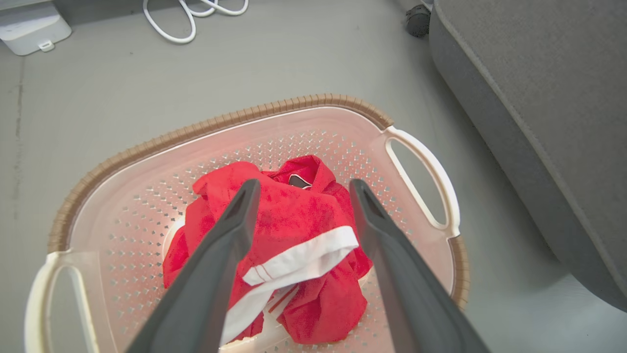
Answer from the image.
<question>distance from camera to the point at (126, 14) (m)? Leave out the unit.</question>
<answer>0.413</answer>
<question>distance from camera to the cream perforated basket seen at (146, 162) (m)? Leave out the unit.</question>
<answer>0.193</answer>
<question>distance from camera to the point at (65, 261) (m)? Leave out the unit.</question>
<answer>0.154</answer>
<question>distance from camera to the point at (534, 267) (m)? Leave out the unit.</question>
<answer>0.368</answer>
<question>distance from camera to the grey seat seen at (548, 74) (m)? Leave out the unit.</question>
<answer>0.267</answer>
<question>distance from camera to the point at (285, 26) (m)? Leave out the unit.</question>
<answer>0.469</answer>
